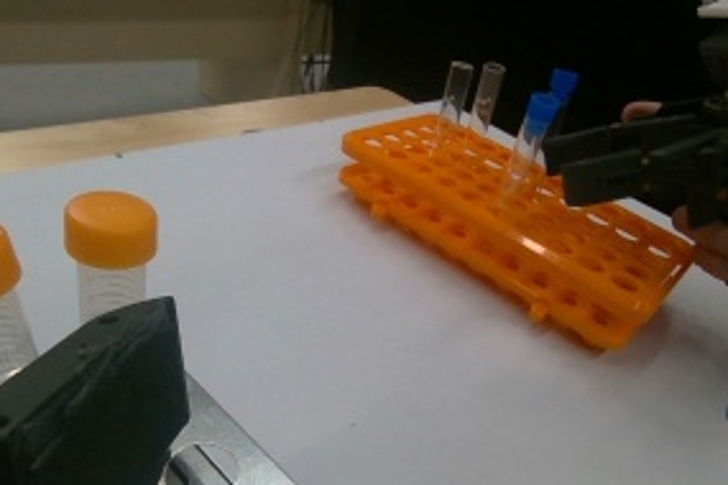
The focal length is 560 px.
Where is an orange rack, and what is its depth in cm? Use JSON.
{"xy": [588, 261], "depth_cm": 34.0}
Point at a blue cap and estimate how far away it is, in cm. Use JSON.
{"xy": [565, 80], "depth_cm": 35.9}
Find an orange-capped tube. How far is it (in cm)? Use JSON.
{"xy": [111, 220], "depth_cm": 13.3}
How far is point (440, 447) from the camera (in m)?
0.265
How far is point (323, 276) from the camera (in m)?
0.348
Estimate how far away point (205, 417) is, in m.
0.159
